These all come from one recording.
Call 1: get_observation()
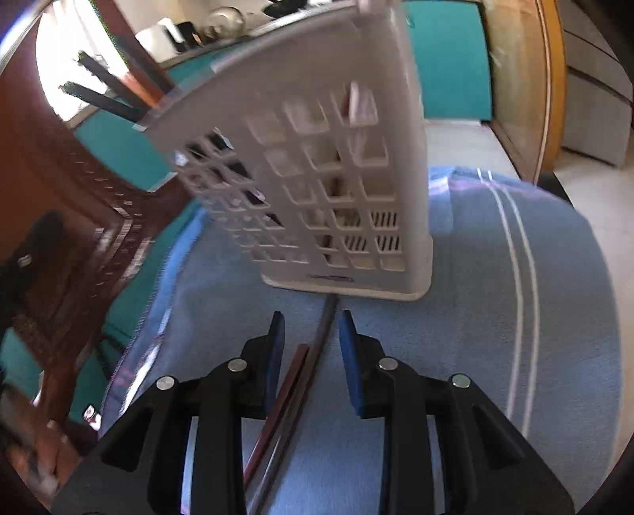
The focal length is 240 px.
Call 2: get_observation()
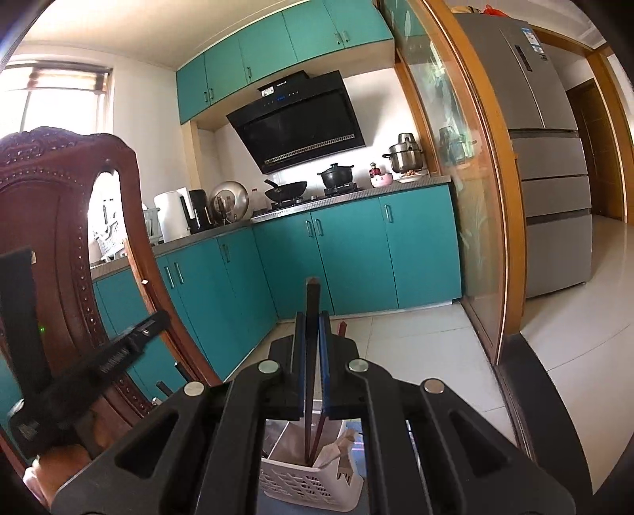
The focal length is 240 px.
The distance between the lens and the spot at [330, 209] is 1418 mm.
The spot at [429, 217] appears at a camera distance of 1266 mm.
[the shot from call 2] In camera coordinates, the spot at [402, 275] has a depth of 1402 mm.
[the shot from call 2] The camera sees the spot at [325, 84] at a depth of 1341 mm.
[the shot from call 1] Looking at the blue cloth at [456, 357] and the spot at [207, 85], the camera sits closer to the spot at [207, 85].
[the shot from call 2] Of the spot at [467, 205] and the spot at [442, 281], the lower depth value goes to the spot at [467, 205].
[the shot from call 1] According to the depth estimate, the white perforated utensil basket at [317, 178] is 93 mm from the camera.
